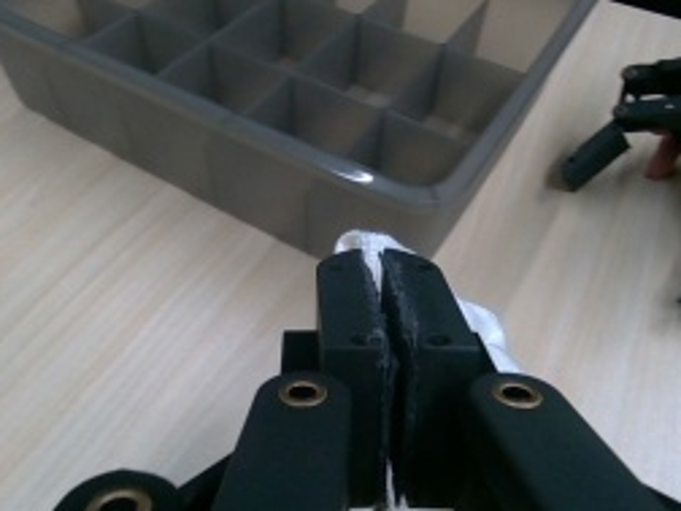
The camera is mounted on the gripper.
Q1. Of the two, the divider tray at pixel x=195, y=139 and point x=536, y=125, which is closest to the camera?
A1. The divider tray at pixel x=195, y=139

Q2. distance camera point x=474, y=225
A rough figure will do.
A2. 330 millimeters

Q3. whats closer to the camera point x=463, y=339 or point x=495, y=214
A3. Point x=463, y=339

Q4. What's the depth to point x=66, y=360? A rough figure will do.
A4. 263 millimeters

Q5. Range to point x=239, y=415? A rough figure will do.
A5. 252 millimeters

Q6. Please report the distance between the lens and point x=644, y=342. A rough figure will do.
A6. 288 millimeters

